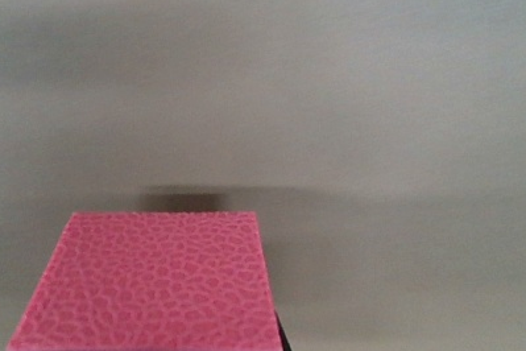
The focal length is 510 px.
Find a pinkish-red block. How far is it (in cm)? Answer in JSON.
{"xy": [144, 347], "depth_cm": 11.0}
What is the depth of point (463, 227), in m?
0.181
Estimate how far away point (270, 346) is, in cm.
10.9
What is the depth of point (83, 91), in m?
0.175
